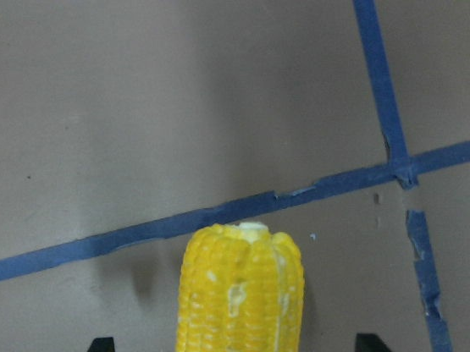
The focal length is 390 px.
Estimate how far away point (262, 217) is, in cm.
18.7
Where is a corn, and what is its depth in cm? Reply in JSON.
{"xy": [241, 277], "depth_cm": 14.5}
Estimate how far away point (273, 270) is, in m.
0.146
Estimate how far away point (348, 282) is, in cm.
19.1
